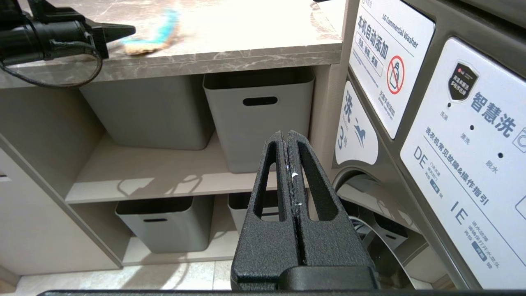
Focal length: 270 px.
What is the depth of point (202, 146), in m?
0.858
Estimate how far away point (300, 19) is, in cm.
52.3
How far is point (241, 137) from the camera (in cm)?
68.3
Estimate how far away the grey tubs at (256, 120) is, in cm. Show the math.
Actual span: about 23.4 cm
Opposite edges: (214, 124), (310, 117)
Span in pixels = sqrt((310 - 214)^2 + (124 - 117)^2) = 96 px
Depth = focal length * actual span / span in pixels = 270 * 23.4 / 96 = 65.8 cm
